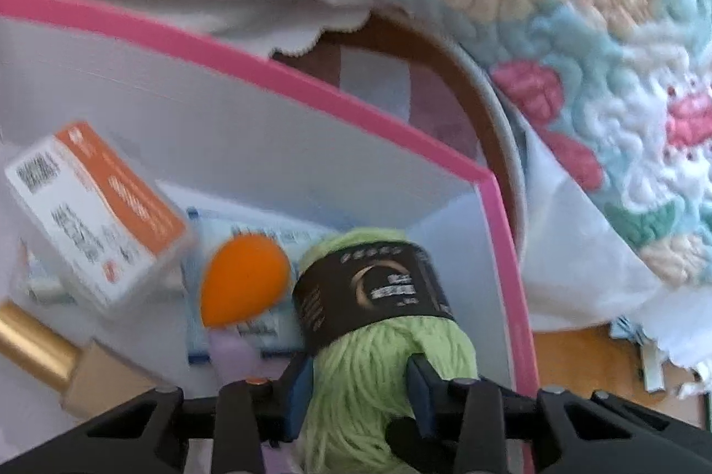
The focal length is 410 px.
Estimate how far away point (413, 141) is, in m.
0.196
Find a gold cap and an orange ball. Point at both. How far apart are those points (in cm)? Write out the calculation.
Gold cap: at (14, 334), depth ≈ 12.1 cm
Orange ball: at (246, 279), depth ≈ 17.9 cm
Difference in the image plane ≈ 9.1 cm
Depth difference = 17.9 − 12.1 = 5.8 cm
Total distance = √(difference in the image plane² + depth difference²) = √(9.1² + 5.8²) = 10.8 cm
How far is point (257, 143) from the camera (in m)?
0.191
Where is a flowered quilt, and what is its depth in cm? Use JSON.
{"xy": [642, 47], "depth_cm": 14.1}
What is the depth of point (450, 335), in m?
0.147
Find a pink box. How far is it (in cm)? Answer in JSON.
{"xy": [228, 124], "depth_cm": 17.8}
